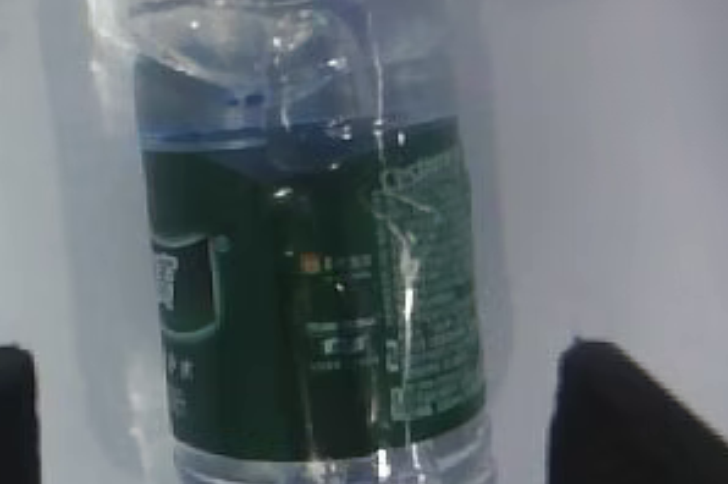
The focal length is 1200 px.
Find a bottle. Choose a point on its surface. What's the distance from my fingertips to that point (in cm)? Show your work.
Where the fingertips would meet: pixel (296, 430), depth ~ 12.0 cm
Bottle: pixel (291, 74), depth ~ 20.1 cm
Ahead = object depth - fingertip depth = 20.1 - 12.0 = 8.1 cm
Right of the fingertips ~ 0.1 cm
Down from the fingertips ~ -3.8 cm
Distance = sqrt(ahead**2 + right**2 + down**2) = sqrt(8.1**2 + 0.1**2 + (-3.8)**2) = 8.9 cm
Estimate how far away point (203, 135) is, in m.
0.206
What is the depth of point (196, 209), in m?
0.208
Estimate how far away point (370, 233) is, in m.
0.203
